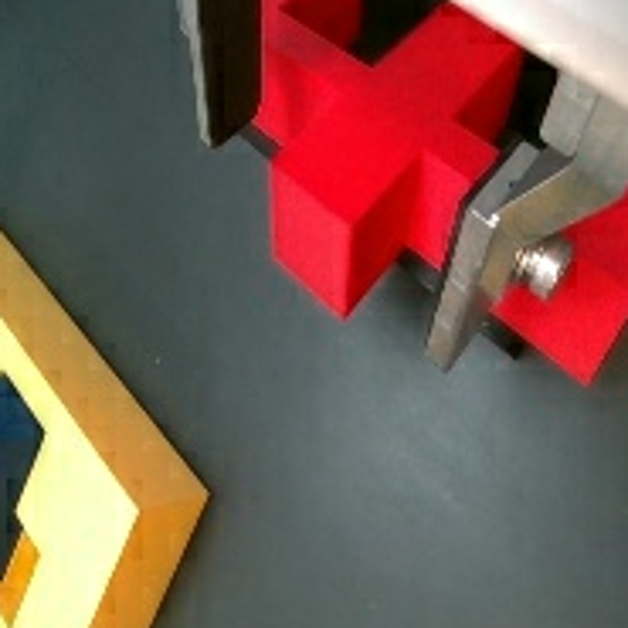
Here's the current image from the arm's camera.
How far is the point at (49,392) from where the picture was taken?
around 0.238 m

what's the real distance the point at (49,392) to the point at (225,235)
around 0.100 m

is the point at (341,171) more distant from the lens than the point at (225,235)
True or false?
false

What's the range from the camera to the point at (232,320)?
around 0.265 m

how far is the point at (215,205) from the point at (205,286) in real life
around 0.032 m

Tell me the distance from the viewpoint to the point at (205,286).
around 0.274 m

